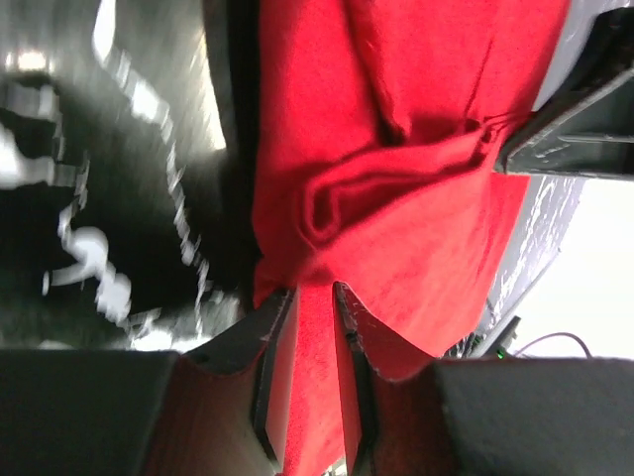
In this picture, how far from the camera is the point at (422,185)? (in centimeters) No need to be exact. The camera is 17 centimeters from the point at (422,185).
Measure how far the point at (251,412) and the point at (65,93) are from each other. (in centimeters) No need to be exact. Looks like 7 centimeters.
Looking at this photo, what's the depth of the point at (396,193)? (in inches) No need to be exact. Around 6 inches.
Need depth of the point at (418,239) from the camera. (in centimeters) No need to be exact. 19 centimeters from the camera.
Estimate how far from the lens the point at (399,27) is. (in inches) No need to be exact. The depth is 5 inches.
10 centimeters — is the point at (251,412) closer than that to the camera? Yep
